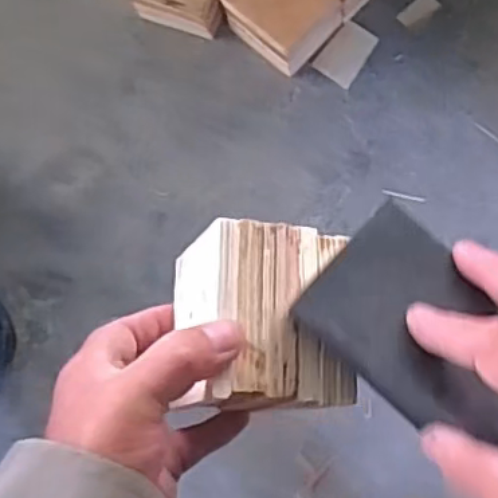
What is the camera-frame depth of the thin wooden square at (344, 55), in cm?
84.1
